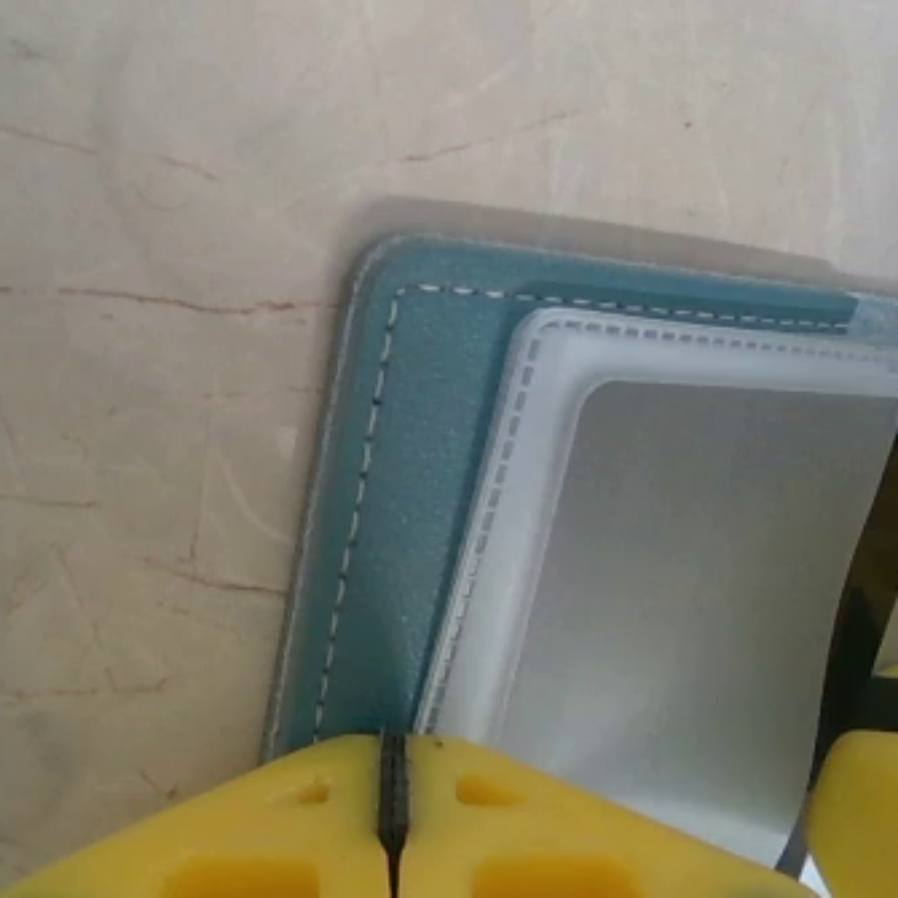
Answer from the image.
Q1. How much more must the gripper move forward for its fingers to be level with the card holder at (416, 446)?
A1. 6 millimeters

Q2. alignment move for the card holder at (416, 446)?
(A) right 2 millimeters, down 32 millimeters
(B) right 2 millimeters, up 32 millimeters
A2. B

